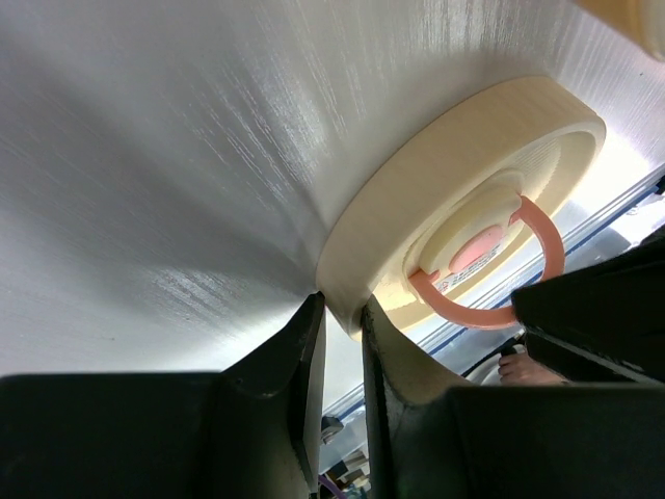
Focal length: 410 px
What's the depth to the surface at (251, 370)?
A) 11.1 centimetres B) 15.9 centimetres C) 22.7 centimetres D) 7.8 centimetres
D) 7.8 centimetres
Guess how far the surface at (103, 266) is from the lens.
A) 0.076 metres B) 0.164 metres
A) 0.076 metres
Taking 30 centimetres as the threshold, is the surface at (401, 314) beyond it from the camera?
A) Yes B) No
B) No
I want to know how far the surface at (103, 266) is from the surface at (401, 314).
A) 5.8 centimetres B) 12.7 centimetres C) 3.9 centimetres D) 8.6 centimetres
B) 12.7 centimetres
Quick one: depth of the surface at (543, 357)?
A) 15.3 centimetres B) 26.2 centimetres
A) 15.3 centimetres
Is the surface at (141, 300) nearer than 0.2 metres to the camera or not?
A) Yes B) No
A) Yes
